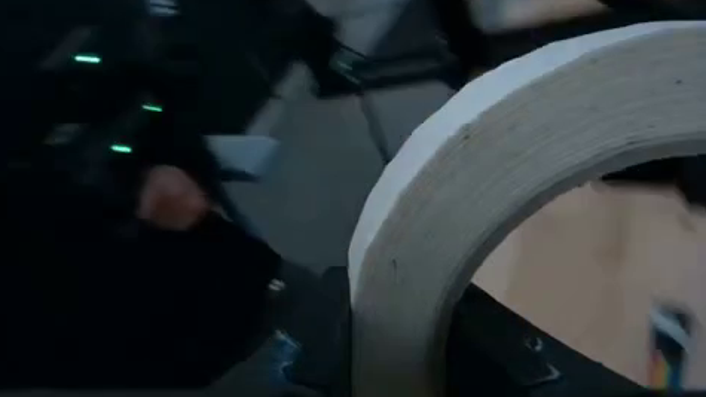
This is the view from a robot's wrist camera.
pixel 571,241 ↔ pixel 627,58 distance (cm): 38.9
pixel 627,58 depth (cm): 7.1
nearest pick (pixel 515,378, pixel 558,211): pixel 515,378
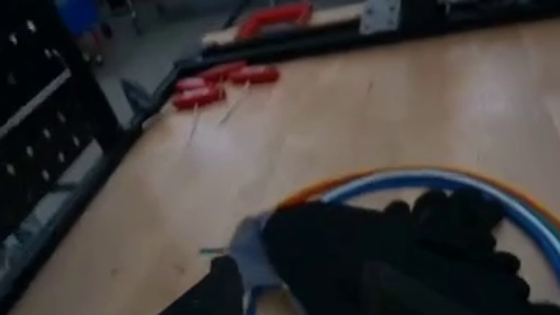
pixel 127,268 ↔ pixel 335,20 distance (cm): 49.8
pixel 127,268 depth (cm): 44.0
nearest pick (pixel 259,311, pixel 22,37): pixel 259,311
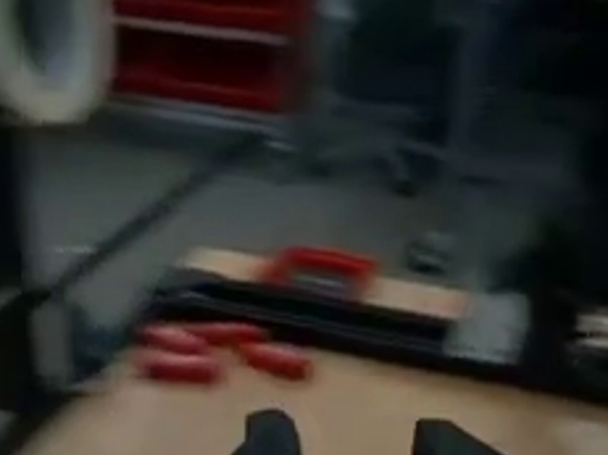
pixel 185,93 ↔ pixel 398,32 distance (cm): 98.5
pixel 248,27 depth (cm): 373.1
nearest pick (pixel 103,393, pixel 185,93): pixel 103,393
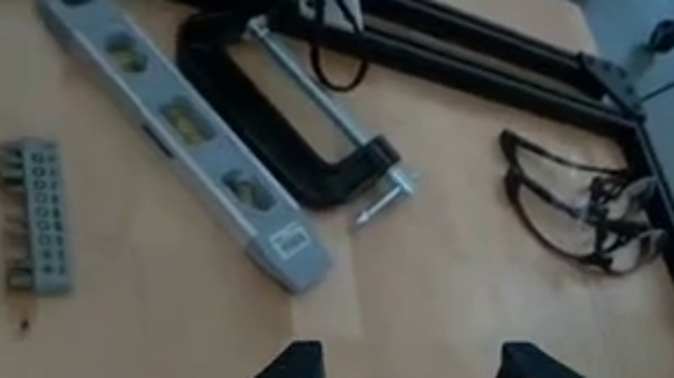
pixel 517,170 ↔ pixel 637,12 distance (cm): 277.4
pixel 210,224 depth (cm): 42.4
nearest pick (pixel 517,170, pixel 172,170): pixel 172,170
